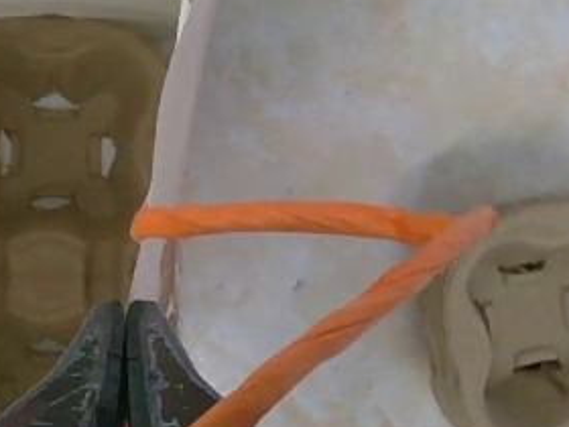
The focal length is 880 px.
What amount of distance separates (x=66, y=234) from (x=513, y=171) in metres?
0.228

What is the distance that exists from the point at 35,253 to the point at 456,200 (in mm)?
212

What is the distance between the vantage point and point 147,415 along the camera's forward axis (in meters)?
0.096

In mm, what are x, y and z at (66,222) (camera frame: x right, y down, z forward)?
(-82, 3, 320)

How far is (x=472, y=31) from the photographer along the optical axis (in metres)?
0.436

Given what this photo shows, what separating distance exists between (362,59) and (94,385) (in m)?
0.341

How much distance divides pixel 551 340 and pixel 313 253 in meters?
0.112

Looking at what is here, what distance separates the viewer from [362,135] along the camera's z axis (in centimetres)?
42.8

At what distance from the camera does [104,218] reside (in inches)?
12.71

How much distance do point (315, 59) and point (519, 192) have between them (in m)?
0.118

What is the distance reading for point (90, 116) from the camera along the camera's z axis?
0.307 meters

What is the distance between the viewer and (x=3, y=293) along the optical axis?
1.043ft

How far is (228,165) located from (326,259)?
0.213ft

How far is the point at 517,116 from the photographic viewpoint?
1.454 feet

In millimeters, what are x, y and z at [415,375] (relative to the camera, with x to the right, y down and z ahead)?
(61, 78, 441)

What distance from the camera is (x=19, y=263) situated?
1.044ft

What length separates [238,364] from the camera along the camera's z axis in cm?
42.2

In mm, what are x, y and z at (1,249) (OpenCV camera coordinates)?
(-105, 13, 315)
